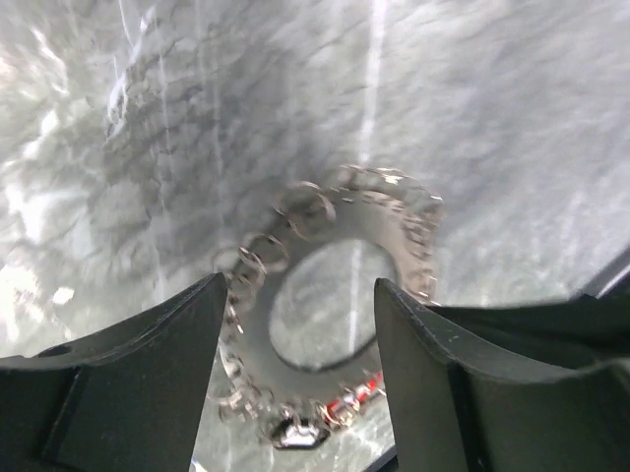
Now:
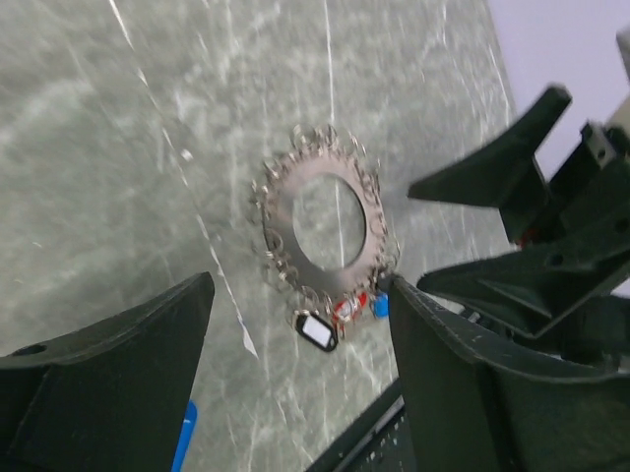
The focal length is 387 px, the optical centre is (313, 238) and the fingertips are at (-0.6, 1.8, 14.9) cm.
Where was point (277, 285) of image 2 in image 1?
[244, 408]
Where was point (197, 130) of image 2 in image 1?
[74, 246]
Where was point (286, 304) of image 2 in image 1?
[258, 422]
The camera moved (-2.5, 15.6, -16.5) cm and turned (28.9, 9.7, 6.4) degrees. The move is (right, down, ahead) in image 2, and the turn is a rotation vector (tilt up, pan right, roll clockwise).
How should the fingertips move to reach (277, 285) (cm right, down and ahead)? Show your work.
Match in image 1: (244, 408)
Lens distortion: small
Without the rotation = (244, 408) rotated by (-28.9, -9.7, -6.4) degrees = (161, 788)
Shift in y = 788 - 285 = 503 px
Pixels from centre = 788 - 238 = 550 px
Depth = (focal length * move down - pixels from centre * move ahead) / shift = (387 * 15.6 - 550 * (-16.5)) / 503 = (6037.2 - (-9075)) / 503 = 15112.2 / 503 = 30.0 cm
Right of the camera = (x - centre x) * depth / focal length = (277 - 313) * 30.0 / 387 = -2.8 cm
Down from the camera = (y - centre y) * depth / focal length = (285 - 238) * 30.0 / 387 = 3.6 cm
From the fingertips = (right, down, depth) - fingertips = (-2.8, 3.6, 30.0) - (-0.6, 1.8, 14.9) = (-2.2, 1.8, 15.1) cm
Between the fingers? no
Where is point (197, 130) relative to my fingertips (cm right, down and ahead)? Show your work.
Match in image 1: (74, 246)
Lens distortion: small
Without the rotation = (74, 246) rotated by (-28.9, -9.7, -6.4) degrees = (-74, 526)
Shift in y = 526 - 130 = 396 px
Pixels from centre = 526 - 238 = 288 px
Depth = (focal length * move down - pixels from centre * move ahead) / shift = (387 * 15.6 - 288 * (-16.5)) / 396 = (6037.2 - (-4752)) / 396 = 10789.2 / 396 = 27.2 cm
Right of the camera = (x - centre x) * depth / focal length = (197 - 313) * 27.2 / 387 = -8.2 cm
Down from the camera = (y - centre y) * depth / focal length = (130 - 238) * 27.2 / 387 = -7.6 cm
From the fingertips = (right, down, depth) - fingertips = (-8.2, -7.6, 27.2) - (-0.6, 1.8, 14.9) = (-7.6, -9.4, 12.3) cm
Between the fingers? no
